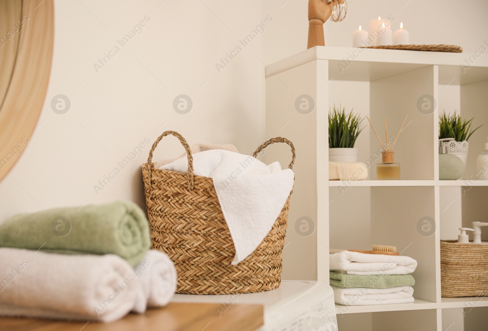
Weighing the wicker basket at (x=207, y=232) against the reed diffuser for camera distance, the nearer is the wicker basket.
The scene depth at the woven tray at (x=420, y=48) is 1.81 metres.
Measured across, the wicker basket at (x=207, y=232) comes to 0.39 metres.
